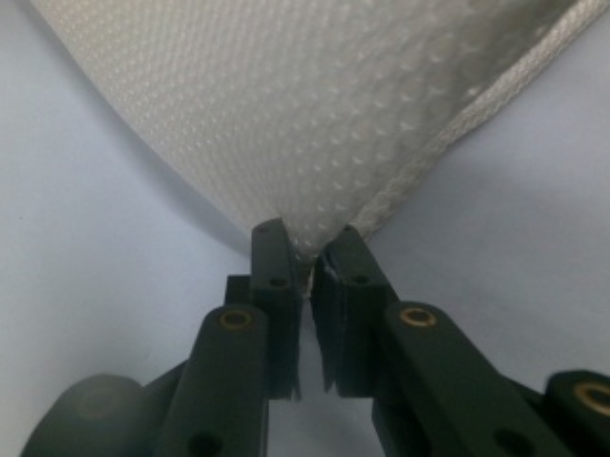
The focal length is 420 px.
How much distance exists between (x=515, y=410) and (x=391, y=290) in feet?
0.098

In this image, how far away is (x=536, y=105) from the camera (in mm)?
153

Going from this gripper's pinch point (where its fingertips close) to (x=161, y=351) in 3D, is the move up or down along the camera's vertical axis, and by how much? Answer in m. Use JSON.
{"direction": "down", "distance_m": 0.028}

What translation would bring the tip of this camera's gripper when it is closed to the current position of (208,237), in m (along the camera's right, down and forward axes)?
(-0.027, -0.004, 0.010)

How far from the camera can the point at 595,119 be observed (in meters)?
0.153

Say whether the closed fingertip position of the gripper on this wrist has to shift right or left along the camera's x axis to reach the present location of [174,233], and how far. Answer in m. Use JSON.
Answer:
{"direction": "left", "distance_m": 0.039}

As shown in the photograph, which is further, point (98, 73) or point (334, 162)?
point (98, 73)

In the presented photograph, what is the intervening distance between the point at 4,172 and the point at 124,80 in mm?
53

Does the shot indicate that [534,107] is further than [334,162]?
Yes

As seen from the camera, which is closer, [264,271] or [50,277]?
[264,271]

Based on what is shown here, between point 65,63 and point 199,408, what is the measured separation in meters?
0.160

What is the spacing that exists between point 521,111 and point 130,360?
5.91 inches

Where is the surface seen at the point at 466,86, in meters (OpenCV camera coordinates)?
(0.027, -0.024, 0.074)

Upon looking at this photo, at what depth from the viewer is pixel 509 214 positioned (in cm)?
13.6

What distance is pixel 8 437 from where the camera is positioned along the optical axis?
3.97 inches

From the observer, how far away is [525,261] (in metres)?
0.129

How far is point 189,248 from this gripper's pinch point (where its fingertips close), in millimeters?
36

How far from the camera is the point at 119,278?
0.120 m

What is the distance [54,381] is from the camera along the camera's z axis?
107mm

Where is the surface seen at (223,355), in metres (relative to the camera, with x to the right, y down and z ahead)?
(-0.012, 0.019, 0.061)

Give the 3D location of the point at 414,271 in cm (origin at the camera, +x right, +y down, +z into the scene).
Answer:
(3.3, 1.3, 13.0)

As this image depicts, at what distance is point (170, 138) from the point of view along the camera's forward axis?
0.419 feet

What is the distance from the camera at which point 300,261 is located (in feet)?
0.335

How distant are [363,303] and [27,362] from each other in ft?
0.317

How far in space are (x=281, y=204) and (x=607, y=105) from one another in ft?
0.423
